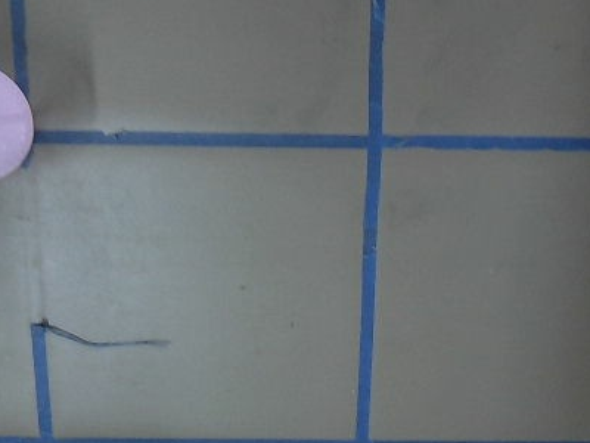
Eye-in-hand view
Question: What depth does the camera see pixel [205, 380] at (cm)? A rough figure will do. Say it as you would aloud.
Answer: Fifty-three centimetres

Question: Less than 79 centimetres between the lens and pixel [71, 285]?
Answer: Yes

Question: Distance of pixel [328, 42] from the lens (cm)? A rough figure will do. Say it as you would aloud.
Answer: Forty-seven centimetres

Question: Please verify whether the lens is less than 90 centimetres from pixel [43, 68].
Answer: Yes

